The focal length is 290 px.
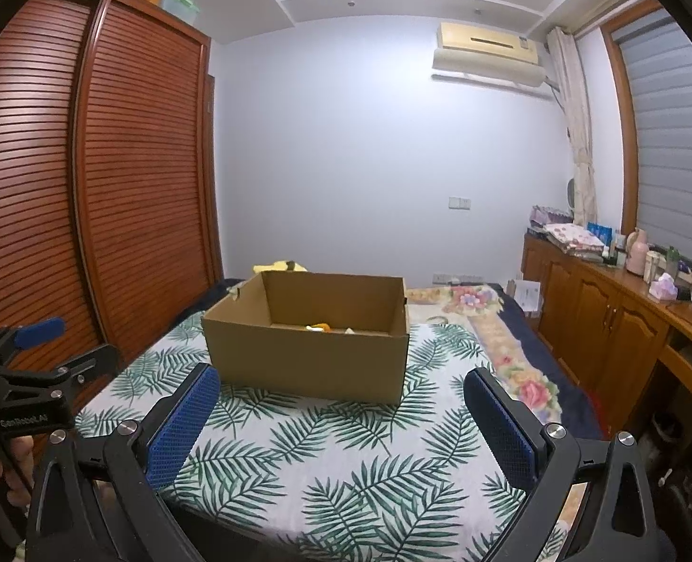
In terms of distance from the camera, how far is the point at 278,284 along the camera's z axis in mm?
617

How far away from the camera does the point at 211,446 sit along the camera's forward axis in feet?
1.019

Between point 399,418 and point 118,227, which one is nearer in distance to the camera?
point 399,418

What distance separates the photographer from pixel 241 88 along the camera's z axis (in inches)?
76.26

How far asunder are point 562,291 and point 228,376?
1.878 m

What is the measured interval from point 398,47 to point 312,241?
5.730 ft

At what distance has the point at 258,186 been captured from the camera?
2.209 meters

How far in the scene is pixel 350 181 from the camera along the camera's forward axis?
2.110 m

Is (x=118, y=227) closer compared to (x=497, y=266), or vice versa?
(x=118, y=227)

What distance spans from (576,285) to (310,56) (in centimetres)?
247.1

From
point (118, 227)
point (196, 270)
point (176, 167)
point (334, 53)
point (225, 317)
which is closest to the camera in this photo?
point (225, 317)

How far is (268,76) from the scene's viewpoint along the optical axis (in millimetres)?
1882

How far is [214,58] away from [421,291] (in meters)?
2.601

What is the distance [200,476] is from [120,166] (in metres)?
0.974

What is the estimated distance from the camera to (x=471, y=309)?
1308 millimetres

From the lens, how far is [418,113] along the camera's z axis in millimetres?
1864

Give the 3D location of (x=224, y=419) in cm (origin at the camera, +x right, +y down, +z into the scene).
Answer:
(-17.5, 20.0, 36.3)

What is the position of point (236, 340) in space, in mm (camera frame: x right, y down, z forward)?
(-160, 87, 400)

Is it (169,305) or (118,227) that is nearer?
(118,227)

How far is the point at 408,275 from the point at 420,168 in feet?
2.770

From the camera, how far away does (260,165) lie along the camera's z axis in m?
2.147

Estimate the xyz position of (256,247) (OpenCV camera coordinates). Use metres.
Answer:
(-0.760, -0.285, 2.394)

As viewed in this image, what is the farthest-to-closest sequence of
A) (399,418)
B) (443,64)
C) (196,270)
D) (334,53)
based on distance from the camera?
1. (334,53)
2. (443,64)
3. (196,270)
4. (399,418)
